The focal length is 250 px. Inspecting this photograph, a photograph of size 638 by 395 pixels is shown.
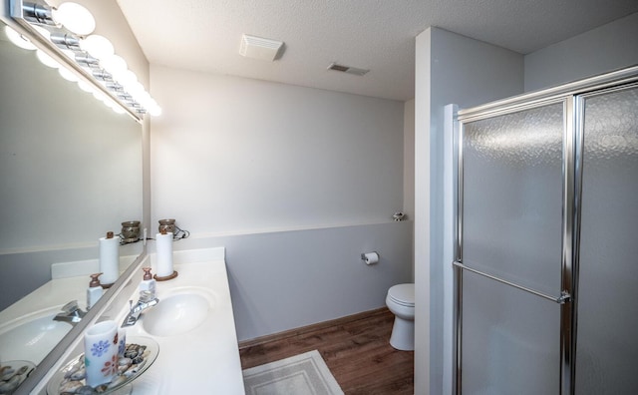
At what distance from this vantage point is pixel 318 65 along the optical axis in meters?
1.95

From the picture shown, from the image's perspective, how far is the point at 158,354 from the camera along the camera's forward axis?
858mm

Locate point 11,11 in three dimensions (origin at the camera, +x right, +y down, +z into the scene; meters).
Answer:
(-0.76, -0.46, 0.61)

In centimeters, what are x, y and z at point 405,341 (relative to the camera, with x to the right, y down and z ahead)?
(74, 123, 212)

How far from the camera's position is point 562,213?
1040 millimetres

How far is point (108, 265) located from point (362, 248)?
2031 mm

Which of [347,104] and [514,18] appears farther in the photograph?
[347,104]

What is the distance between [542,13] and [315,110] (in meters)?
1.67

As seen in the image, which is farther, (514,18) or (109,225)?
(514,18)

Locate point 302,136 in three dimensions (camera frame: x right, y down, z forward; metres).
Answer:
(-0.16, -0.59, 2.40)

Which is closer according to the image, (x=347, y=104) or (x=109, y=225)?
(x=109, y=225)

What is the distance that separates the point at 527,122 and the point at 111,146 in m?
1.98

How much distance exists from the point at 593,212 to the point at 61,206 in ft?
6.45

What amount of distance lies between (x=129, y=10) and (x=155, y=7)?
6.0 inches

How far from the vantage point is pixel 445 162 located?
1.48 m

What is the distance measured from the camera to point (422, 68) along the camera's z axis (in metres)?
1.48

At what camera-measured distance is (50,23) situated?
27.8 inches

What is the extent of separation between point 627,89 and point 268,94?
2.15 m

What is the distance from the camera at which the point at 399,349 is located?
212 centimetres

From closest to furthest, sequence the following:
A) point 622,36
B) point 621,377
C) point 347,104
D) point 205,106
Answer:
point 621,377 < point 622,36 < point 205,106 < point 347,104

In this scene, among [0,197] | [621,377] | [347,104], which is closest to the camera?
[0,197]

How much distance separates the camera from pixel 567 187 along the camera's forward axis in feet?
3.35

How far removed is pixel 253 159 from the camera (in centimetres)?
223
